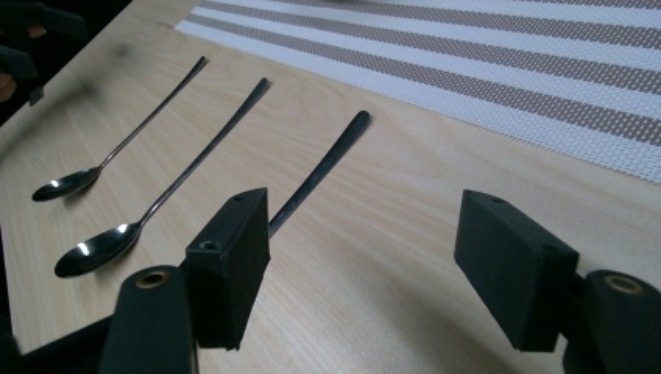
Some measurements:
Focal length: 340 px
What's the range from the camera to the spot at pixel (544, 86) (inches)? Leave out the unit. 6.0
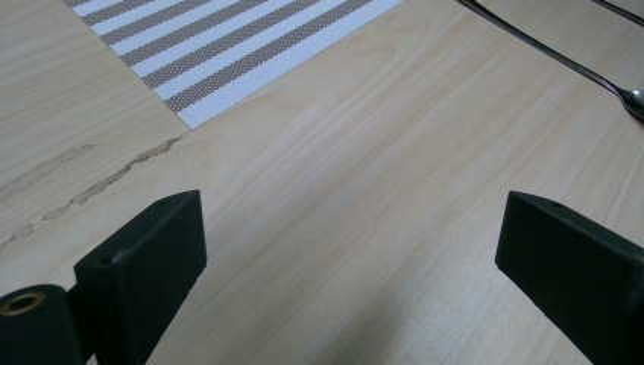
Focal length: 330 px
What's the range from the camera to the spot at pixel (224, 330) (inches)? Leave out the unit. 5.0
